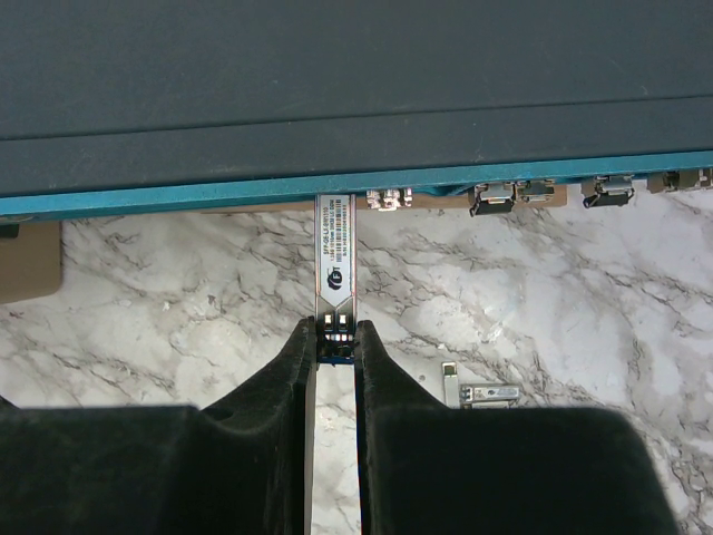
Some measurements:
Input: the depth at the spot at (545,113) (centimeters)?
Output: 12.6 cm
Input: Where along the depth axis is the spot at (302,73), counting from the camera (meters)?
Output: 0.122 m
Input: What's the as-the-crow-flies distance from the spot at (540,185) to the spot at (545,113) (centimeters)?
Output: 3.0 cm
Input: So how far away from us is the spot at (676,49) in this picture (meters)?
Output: 0.127 m
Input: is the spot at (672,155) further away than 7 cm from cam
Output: yes
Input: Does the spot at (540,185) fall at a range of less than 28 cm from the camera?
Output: yes
